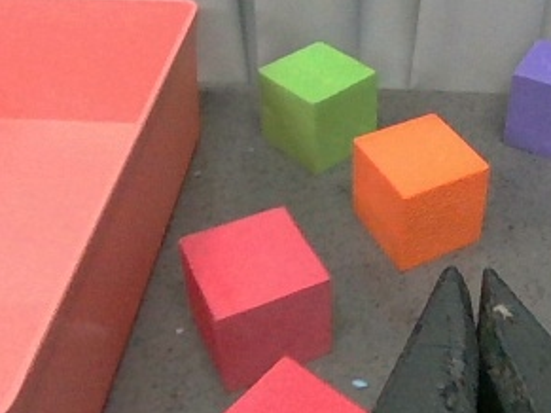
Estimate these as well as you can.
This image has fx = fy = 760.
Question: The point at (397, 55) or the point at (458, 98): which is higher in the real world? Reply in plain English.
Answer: It's the point at (397, 55).

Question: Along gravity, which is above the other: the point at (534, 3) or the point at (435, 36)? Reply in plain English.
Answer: The point at (534, 3) is higher.

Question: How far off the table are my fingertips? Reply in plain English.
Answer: The drop is 25.2 centimeters.

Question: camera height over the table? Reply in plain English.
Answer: The camera is at 32.7 centimeters.

